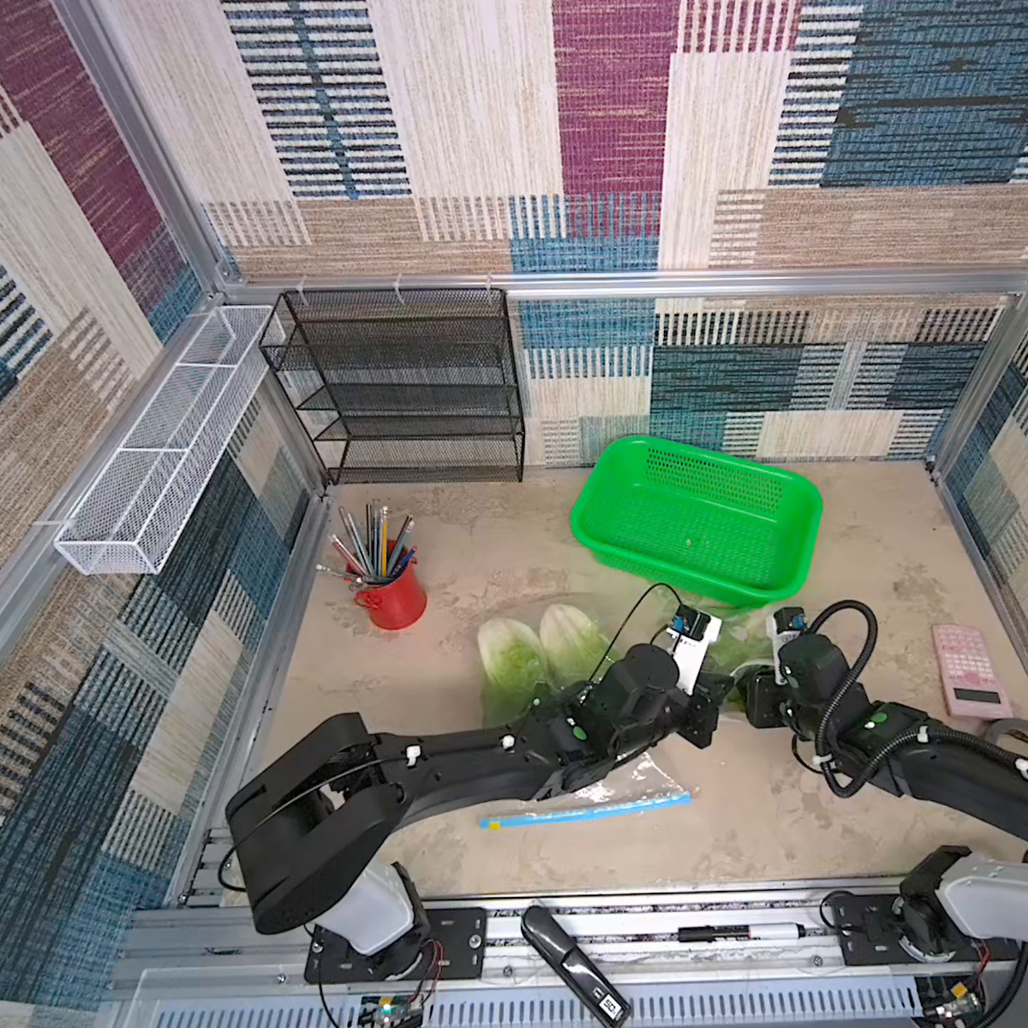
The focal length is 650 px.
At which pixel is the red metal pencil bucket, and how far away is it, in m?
(395, 606), 1.039 m
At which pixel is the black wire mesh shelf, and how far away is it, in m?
(388, 385), 1.114 m
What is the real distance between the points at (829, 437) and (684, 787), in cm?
73.2
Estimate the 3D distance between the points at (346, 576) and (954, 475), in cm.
108.8
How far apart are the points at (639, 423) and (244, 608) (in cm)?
72.6
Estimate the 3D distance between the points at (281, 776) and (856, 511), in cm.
99.4
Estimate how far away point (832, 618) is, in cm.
76.8
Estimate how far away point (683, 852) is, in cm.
81.5
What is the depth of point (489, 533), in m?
1.146
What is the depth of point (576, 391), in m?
1.135
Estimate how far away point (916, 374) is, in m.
1.117
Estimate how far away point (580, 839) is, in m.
0.823
